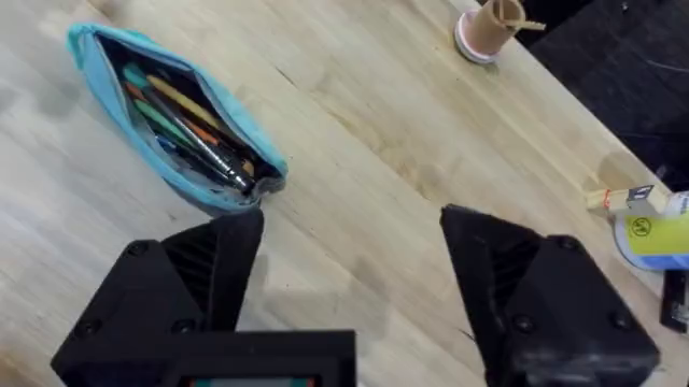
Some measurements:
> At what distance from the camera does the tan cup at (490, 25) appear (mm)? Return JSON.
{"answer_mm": 521}
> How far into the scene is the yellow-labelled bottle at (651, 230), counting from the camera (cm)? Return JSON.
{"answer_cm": 54.6}
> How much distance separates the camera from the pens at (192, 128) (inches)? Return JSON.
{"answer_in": 15.7}
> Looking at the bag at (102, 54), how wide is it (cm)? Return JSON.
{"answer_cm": 9.5}
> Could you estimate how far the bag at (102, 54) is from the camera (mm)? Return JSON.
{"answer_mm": 335}
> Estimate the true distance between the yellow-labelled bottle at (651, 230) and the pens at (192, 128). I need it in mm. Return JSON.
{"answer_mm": 609}
